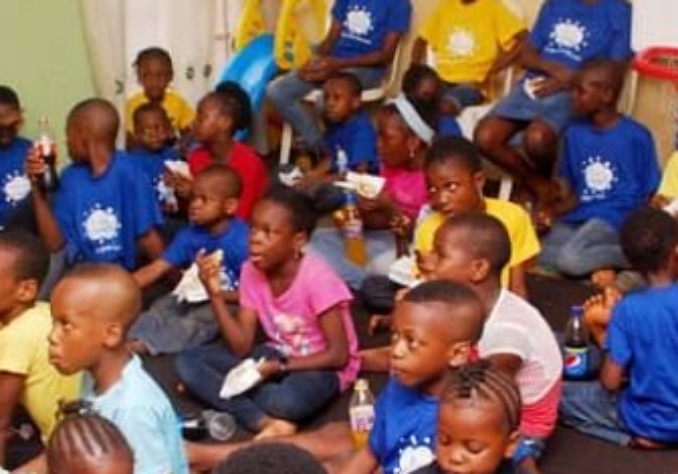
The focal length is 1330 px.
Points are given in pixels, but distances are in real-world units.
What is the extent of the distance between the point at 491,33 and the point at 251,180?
1777 millimetres

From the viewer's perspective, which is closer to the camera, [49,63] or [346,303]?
[346,303]

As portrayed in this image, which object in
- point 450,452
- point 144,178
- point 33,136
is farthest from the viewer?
point 33,136

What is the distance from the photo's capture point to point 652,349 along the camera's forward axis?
4414 mm

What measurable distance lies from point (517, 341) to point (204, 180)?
169cm

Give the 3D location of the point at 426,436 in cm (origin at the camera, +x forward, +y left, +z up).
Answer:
(356, -24, -53)

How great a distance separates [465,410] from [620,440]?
1.65 meters

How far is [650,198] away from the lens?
6.11 meters

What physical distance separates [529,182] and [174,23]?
2.31 m

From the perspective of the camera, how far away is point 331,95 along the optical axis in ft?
22.9

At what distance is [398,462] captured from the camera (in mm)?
3614

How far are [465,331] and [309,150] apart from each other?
3861mm

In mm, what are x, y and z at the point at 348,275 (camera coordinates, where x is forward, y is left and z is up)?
(5965, -41, -172)

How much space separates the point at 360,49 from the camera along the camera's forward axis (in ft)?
24.9

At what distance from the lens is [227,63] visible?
7941mm

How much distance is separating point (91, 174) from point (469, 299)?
111 inches

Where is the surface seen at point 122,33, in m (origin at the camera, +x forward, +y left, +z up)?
(7.43, 1.21, 1.14)

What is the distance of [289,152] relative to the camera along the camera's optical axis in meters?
7.58

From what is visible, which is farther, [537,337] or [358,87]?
[358,87]

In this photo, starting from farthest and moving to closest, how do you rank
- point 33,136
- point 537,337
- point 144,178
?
point 33,136, point 144,178, point 537,337

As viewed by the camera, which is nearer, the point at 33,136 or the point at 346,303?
the point at 346,303

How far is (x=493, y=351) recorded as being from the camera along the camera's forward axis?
4.10 m

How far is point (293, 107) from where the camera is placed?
23.9 feet
